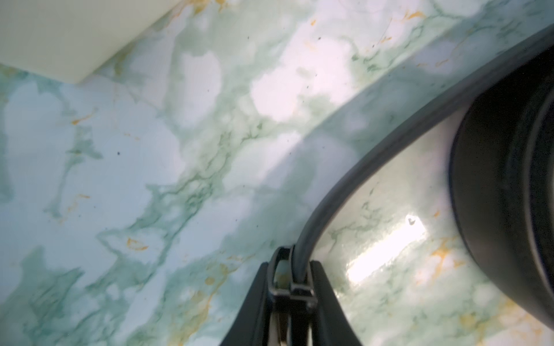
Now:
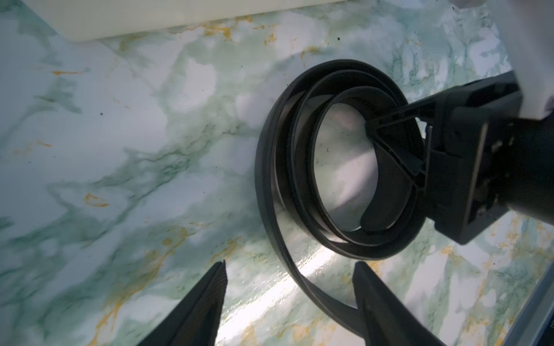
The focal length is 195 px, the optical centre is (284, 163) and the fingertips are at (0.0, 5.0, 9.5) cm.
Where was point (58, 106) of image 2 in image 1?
[84, 156]
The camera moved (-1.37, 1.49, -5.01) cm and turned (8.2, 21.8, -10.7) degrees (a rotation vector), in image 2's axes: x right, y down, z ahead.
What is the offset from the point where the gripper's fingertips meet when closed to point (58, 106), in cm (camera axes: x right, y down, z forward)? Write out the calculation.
In image 1: (84, 156)
Lens distortion: small
Corrected for the turn = (84, 156) rotated by (-8.2, -21.8, 10.7) degrees = (-171, 113)
Shift in x = -171 - 58 = -229 px
Pixels from centre = -171 - 284 = -455 px
Depth = (focal length * move right - pixels from centre * move ahead) / shift = (195 * (-1.37) - (-455) * (-5.01)) / (-229) = (-267.15 - 2279.55) / (-229) = -2546.7 / (-229) = 11.1 cm
Right of the camera ≈ -13.0 cm
Down from the camera ≈ -3.0 cm
Offset = (right, down, depth) - fingertips = (-13.0, -3.0, 11.1) - (0.0, 5.0, 9.5) = (-13.0, -8.0, 1.6) cm
Between the fingers? no
